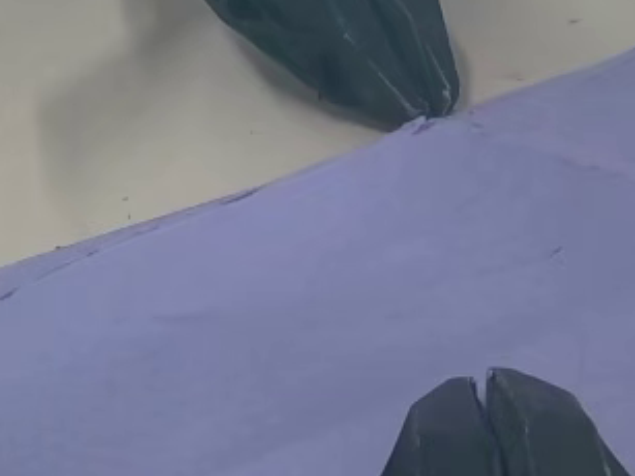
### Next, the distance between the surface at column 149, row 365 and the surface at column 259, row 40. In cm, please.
6.2 cm

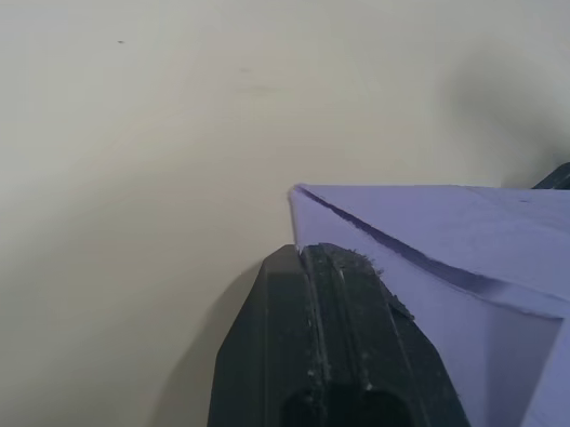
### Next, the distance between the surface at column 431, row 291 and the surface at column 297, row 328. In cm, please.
5.1 cm

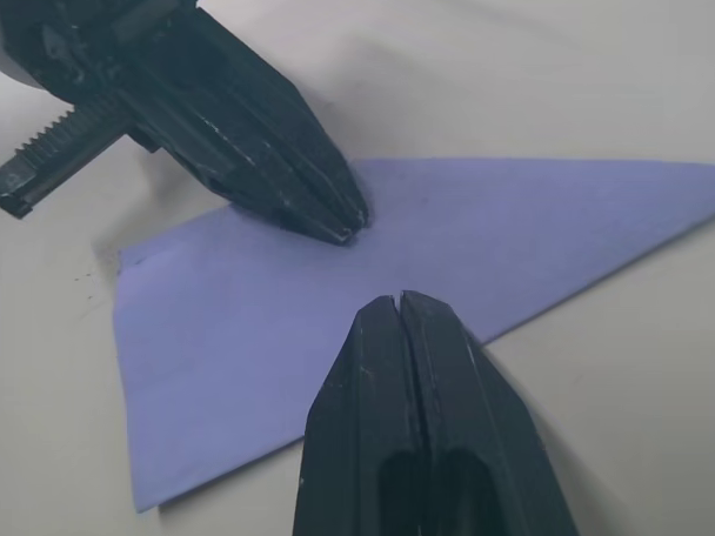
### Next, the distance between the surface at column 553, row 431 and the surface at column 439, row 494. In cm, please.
3.4 cm

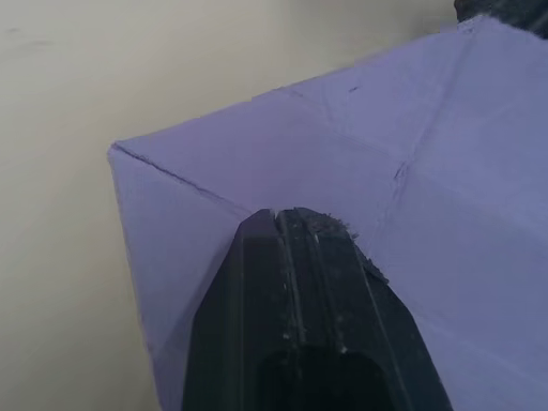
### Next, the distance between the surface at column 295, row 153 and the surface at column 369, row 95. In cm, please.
3.1 cm

